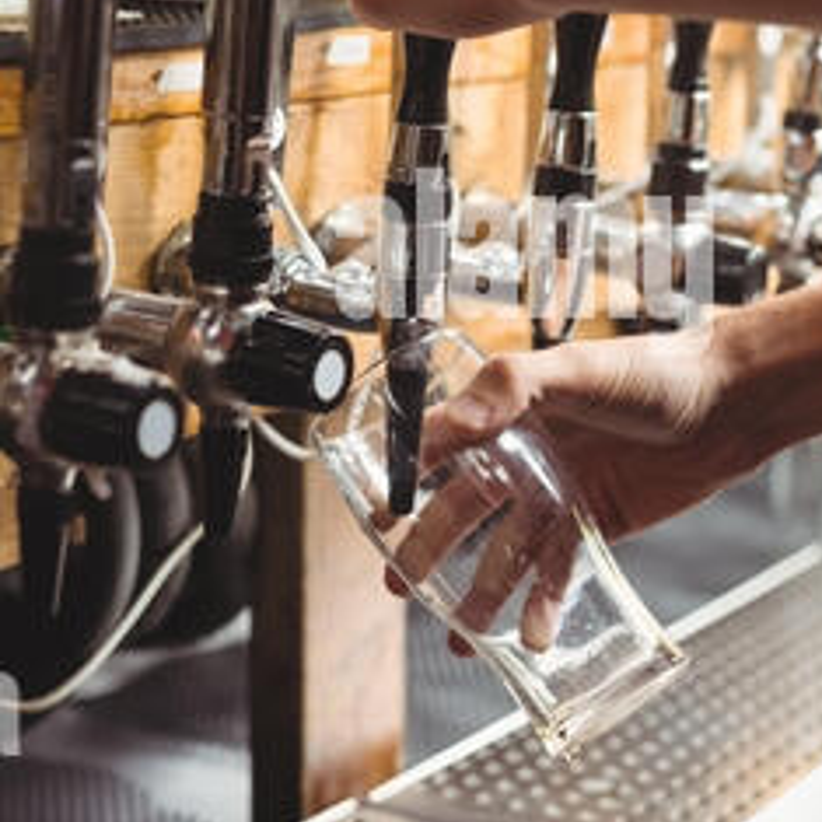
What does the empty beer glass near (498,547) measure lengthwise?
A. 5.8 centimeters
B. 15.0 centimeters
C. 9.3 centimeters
B
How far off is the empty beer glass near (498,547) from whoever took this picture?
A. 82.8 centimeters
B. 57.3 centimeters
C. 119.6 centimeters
C
